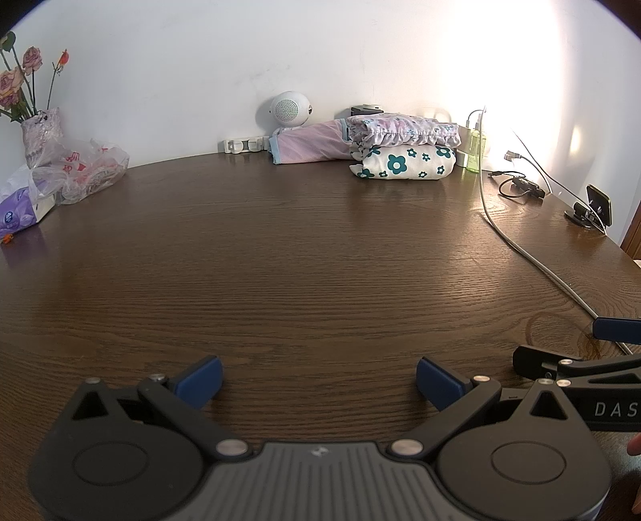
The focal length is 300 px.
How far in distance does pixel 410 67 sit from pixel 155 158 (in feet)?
2.126

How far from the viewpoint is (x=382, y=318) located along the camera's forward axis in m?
0.192

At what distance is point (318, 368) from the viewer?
161 millimetres

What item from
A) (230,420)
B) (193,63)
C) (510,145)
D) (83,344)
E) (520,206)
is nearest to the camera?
(230,420)

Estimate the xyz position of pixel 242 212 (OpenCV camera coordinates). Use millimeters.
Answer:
(-91, -89, 325)

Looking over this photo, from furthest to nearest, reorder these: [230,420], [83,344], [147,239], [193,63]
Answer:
1. [193,63]
2. [147,239]
3. [83,344]
4. [230,420]

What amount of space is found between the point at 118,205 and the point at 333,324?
1.350ft

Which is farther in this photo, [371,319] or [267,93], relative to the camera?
[267,93]

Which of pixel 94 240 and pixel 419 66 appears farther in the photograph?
pixel 419 66

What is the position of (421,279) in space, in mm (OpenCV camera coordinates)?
(78, -9, 227)

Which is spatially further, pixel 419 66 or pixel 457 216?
pixel 419 66

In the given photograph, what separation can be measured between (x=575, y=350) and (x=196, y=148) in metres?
0.769

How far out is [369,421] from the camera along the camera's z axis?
13.5cm

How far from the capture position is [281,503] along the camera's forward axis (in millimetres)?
41

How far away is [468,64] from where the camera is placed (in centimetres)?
48.9

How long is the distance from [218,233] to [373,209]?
0.175 meters

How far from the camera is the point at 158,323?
18.4cm

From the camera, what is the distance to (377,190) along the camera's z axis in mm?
384

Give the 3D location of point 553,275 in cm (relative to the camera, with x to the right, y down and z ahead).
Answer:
(22.5, -1.4, 22.8)

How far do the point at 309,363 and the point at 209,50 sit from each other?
690mm

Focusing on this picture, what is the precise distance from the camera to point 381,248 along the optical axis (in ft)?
0.858

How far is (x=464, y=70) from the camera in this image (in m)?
0.501

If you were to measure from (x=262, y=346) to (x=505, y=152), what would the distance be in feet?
2.330
